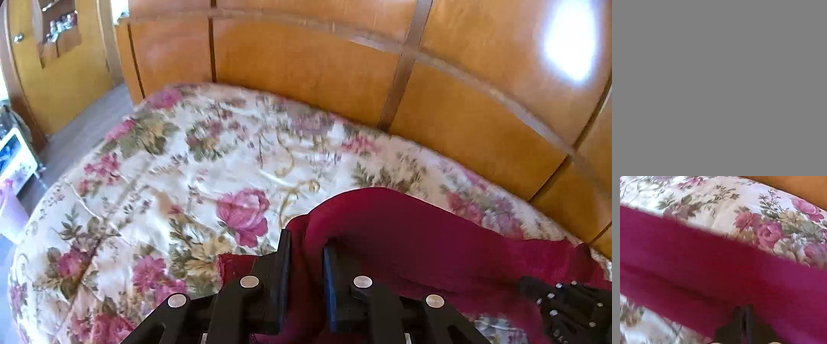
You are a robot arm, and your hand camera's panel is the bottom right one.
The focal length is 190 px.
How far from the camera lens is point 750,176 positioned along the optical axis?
15.79 inches

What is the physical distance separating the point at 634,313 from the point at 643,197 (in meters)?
0.218

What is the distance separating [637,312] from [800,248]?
21.0cm

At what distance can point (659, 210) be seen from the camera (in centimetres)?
28.5

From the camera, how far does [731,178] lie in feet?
1.073

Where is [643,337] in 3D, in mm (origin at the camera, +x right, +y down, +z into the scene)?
(-88, 83, 178)

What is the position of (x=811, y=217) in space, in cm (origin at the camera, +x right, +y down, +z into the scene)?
(13.0, -6.5, 25.2)

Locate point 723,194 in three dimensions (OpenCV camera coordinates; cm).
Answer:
(-0.2, -10.7, 29.1)

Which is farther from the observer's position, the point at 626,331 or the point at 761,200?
the point at 761,200

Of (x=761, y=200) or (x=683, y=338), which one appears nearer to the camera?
(x=683, y=338)

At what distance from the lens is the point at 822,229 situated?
0.235 m

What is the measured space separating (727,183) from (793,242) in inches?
6.60

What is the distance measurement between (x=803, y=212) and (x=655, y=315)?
248 mm

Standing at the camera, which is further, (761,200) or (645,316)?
(761,200)

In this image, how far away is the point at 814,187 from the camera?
32.4 cm

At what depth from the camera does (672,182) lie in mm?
333

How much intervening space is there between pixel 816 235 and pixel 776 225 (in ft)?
0.187

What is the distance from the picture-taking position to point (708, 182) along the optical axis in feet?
1.042

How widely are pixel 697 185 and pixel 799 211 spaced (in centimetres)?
18.2

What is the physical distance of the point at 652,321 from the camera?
18.9 cm

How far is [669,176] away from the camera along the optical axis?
0.352 metres
